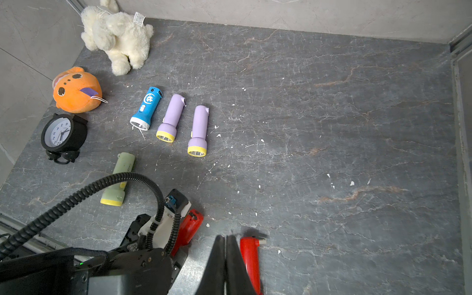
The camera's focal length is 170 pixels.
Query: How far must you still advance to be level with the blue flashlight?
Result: 13.8 inches.
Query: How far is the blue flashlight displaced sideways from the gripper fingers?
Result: 9.0 inches left.
